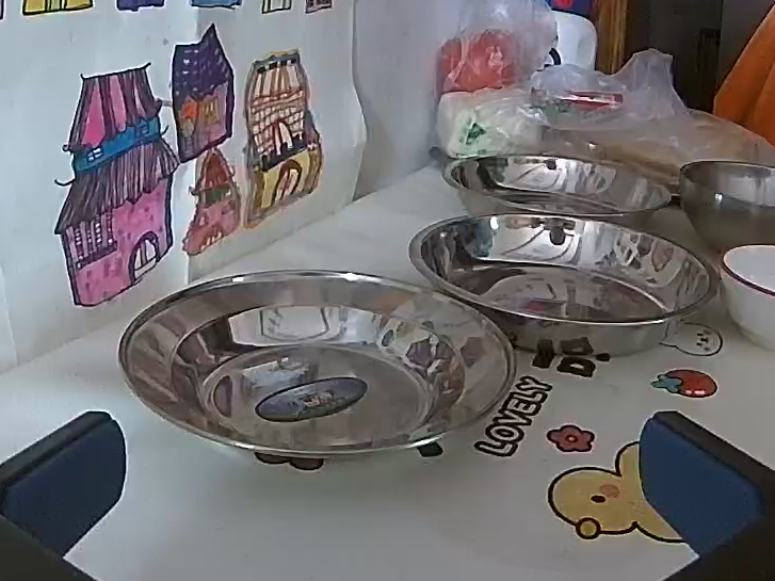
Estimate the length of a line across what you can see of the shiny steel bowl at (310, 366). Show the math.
True size ≈ 15.9 cm
Opposite edges: (120, 364), (514, 364)
Apparent size = 514 - 120 = 394 px
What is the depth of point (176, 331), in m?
0.34
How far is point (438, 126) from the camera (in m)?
0.71
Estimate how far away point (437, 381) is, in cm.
34.3
